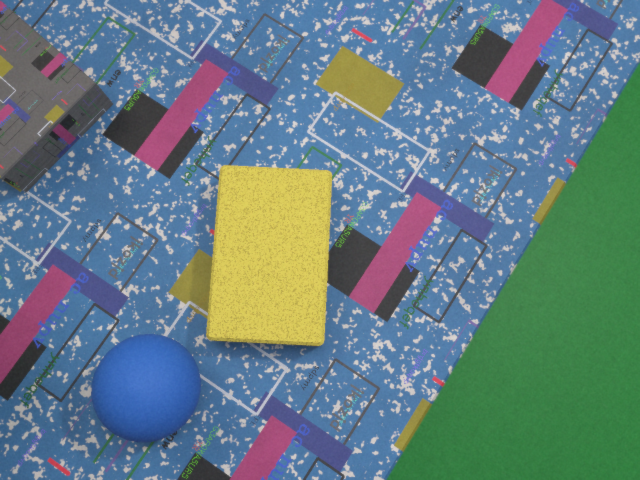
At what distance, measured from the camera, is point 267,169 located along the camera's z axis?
1.292ft

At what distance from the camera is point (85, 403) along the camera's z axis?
394 mm

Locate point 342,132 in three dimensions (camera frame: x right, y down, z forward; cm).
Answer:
(1.6, -7.6, 42.8)

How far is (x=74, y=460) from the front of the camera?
388 mm

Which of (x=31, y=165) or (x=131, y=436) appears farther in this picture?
(x=31, y=165)

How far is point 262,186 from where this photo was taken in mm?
392

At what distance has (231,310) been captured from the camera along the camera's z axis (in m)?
0.378

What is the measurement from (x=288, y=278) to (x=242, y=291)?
0.098 ft

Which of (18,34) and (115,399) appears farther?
(18,34)

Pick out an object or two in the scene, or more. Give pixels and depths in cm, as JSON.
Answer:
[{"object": "sponge", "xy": [270, 256], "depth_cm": 38.4}]

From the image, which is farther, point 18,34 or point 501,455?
point 501,455

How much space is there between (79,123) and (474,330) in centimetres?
30.0

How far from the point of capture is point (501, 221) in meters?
0.417

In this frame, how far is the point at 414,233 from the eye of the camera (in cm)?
41.5

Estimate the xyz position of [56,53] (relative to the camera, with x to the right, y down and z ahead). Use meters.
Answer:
(-0.173, -0.122, 0.399)

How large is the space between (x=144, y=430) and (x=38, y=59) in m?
0.247

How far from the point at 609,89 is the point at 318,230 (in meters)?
0.236

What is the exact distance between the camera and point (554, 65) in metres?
0.438
